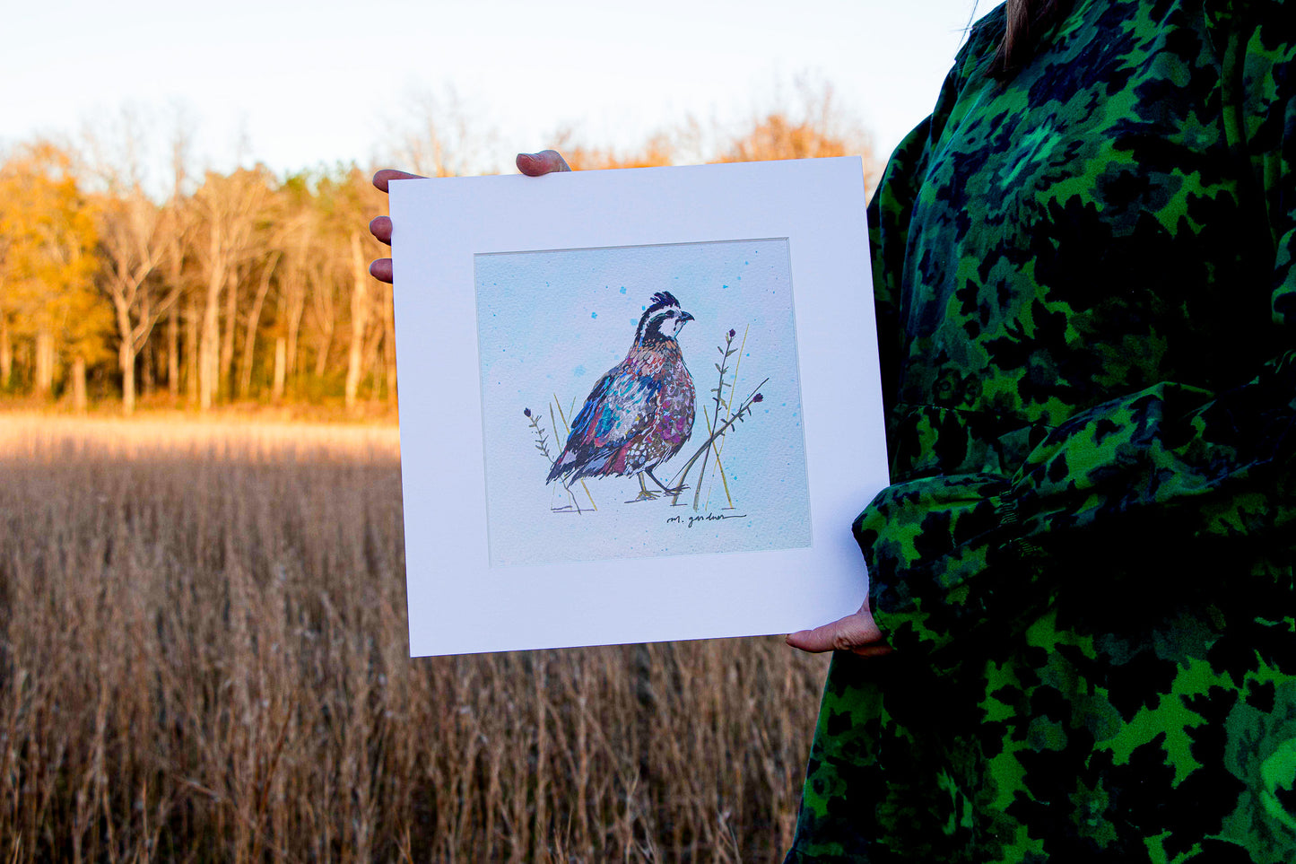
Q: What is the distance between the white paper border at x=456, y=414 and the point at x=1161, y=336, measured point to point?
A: 411mm.
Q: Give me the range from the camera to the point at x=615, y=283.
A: 620mm.
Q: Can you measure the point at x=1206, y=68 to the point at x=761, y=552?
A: 363mm.
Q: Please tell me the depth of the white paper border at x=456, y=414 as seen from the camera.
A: 601mm.
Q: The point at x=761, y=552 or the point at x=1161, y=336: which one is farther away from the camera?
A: The point at x=761, y=552.
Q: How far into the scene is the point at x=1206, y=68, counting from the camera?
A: 488mm.
